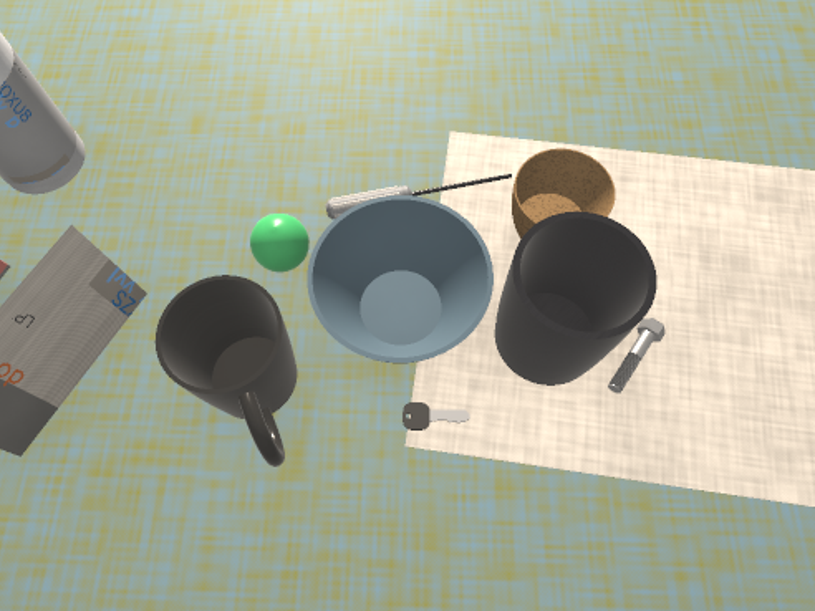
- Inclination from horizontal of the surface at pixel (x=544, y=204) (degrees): 0 deg
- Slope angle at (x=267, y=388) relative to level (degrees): 87 deg
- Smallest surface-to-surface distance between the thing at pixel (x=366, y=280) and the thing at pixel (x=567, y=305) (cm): 0.6 centimeters
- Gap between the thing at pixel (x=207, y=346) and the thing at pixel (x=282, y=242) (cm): 4.2 centimeters
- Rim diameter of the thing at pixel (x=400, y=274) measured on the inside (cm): 11.4 centimeters
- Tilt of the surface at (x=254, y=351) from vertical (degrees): 90 deg
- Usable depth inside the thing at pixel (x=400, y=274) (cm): 5.4 centimeters
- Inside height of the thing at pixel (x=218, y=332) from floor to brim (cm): 8.4 centimeters
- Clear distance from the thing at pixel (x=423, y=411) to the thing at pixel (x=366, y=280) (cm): 3.3 centimeters
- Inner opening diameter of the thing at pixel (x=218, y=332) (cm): 6.8 centimeters
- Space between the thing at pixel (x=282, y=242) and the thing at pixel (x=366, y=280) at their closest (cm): 2.7 centimeters
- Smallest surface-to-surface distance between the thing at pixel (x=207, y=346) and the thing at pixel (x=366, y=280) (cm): 2.0 centimeters
